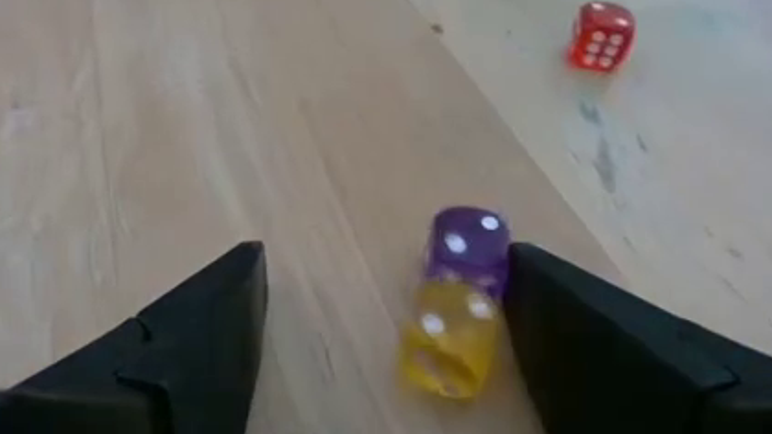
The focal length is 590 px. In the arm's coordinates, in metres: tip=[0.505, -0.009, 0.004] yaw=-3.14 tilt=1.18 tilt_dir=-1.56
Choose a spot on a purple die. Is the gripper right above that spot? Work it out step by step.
Purple die: at (473, 230)
Where the gripper would land: (381, 270)
Error right in the picture: about 0.016 m
Error up in the picture: about 0.001 m
Picture right, in the arm's axes = (cos(yaw), sin(yaw)) = (cos(-3.14), sin(-3.14)) = (-1.000, -0.002)
Picture up, in the arm's axes = (-sin(yaw), cos(yaw)) = (0.002, -1.000)
Move = error right * picture right + error up * picture up = 0.016 * (-1.000, -0.002) + 0.001 * (0.002, -1.000) = (-0.016, -0.001) m
Target = tip + move = (0.505, -0.009) + (-0.016, -0.001) = (0.489, -0.010) m
Distance to move = sqrt((-0.016)^2 + (-0.001)^2) = 0.016 m
Lined up (within 0.02 m)? 0.016 < 0.02, so yes
